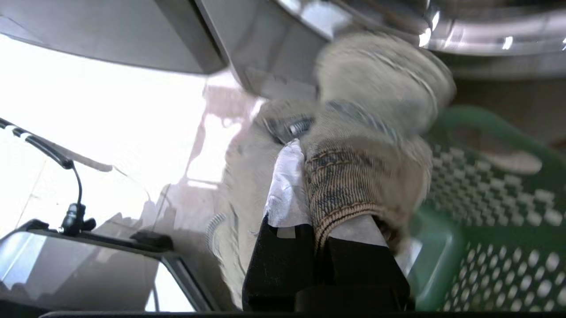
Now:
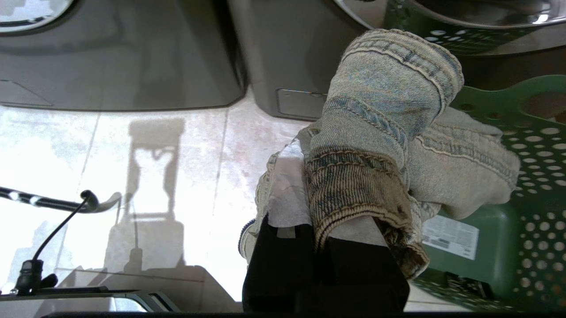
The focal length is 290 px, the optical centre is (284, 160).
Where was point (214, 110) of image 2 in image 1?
[195, 76]
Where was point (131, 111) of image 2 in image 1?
[118, 63]
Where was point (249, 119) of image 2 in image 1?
[226, 91]
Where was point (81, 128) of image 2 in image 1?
[74, 72]
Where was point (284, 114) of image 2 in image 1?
[258, 93]
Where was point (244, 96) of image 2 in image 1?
[226, 67]
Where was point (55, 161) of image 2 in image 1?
[48, 99]
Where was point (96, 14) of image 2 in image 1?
out of view
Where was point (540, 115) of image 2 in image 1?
[473, 147]
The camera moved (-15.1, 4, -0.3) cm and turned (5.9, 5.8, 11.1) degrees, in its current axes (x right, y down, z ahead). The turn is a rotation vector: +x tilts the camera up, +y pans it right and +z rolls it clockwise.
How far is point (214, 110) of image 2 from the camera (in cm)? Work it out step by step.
In image 1: (195, 76)
Lens distortion: small
With the camera's turn undone = (195, 76) rotated by (-5.9, -5.8, -11.1) degrees = (152, 126)
Parallax in x = 152 - 214 = -62 px
Pixels from centre = 152 - 284 = -132 px
Depth = (focal length * move right - pixels from centre * move ahead) / parallax = (290 * (-15.1) - (-132) * (-0.3)) / (-62) = (-4379 - 39.6) / (-62) = -4418.6 / (-62) = 71.3 cm
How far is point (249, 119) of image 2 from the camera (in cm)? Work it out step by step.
In image 1: (226, 91)
Lens distortion: small
With the camera's turn undone = (226, 91) rotated by (-5.9, -5.8, -11.1) degrees = (187, 136)
Parallax in x = 187 - 249 = -62 px
Pixels from centre = 187 - 284 = -97 px
Depth = (focal length * move right - pixels from centre * move ahead) / parallax = (290 * (-15.1) - (-97) * (-0.3)) / (-62) = (-4379 - 29.1) / (-62) = -4408.1 / (-62) = 71.1 cm
